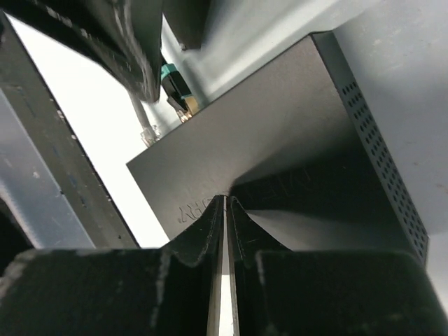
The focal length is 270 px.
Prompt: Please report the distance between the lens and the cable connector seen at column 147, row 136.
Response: 0.204 m

